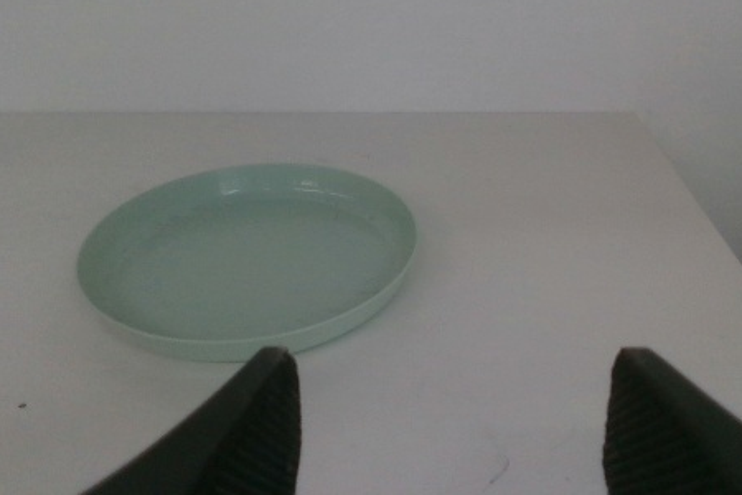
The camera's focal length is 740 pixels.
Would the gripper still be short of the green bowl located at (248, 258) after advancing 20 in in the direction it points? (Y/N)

N

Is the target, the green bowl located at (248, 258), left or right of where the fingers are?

To line up with the green bowl located at (248, 258), the gripper must shift left.

